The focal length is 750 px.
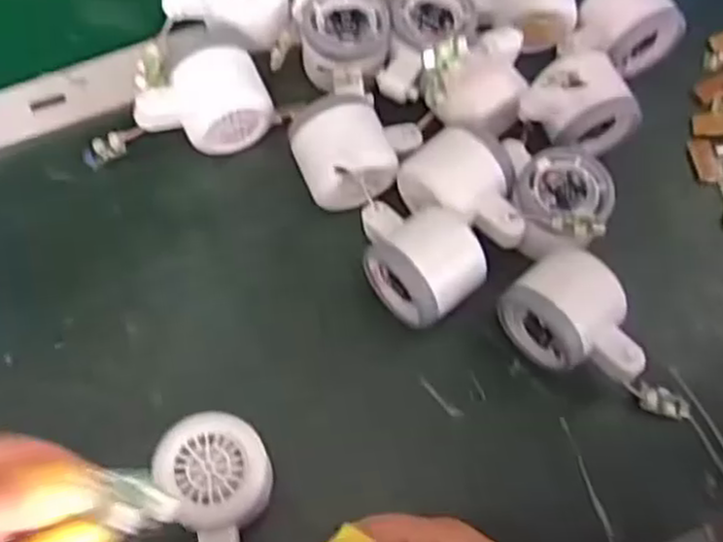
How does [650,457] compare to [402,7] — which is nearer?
[650,457]

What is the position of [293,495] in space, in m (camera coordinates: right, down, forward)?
(-0.040, 0.134, 0.447)

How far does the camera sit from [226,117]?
0.477 metres

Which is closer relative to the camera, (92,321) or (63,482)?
(63,482)

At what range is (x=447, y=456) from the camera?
17.79 inches

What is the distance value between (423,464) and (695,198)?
0.262 meters

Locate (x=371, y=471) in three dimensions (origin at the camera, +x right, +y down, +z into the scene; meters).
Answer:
(0.006, 0.121, 0.452)

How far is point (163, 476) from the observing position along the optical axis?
381 mm

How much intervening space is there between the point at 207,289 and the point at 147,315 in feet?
0.131

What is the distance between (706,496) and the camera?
0.444m

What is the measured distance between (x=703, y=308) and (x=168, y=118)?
0.369 meters

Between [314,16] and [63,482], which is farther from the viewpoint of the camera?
[314,16]

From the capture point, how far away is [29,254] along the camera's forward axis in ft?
1.557

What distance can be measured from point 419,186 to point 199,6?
0.200 meters

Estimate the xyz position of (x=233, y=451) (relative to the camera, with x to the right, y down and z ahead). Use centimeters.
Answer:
(-6.6, 9.3, 38.8)

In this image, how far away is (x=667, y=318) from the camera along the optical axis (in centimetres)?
49.9

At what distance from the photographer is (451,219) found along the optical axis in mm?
455

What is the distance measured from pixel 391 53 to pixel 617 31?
6.23 inches

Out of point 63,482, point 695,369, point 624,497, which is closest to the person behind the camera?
point 63,482

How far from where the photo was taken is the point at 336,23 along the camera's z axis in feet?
1.629

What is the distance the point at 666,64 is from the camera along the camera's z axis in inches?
21.75

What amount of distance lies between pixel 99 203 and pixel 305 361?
0.171 metres

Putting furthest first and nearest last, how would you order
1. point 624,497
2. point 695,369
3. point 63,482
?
point 695,369, point 624,497, point 63,482
